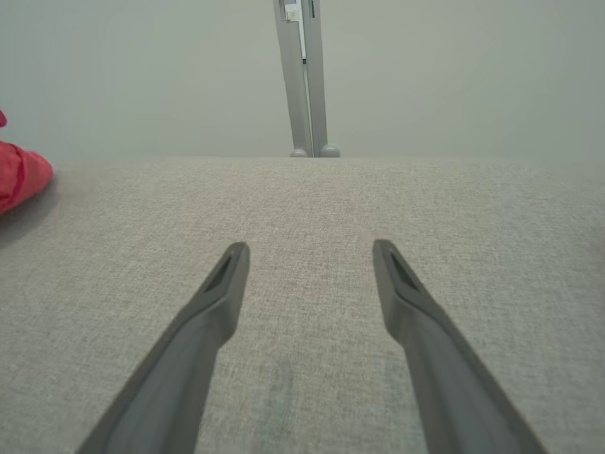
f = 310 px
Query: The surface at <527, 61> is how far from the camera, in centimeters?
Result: ~48.7 centimeters
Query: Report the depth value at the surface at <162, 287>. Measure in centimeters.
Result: ~18.4 centimeters
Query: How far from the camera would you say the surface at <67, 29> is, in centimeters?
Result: ~60.0 centimeters
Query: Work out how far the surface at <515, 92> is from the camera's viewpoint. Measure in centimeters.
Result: ~51.7 centimeters
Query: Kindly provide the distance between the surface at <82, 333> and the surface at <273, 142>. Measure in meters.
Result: ~0.556 meters
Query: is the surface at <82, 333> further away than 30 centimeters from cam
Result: no
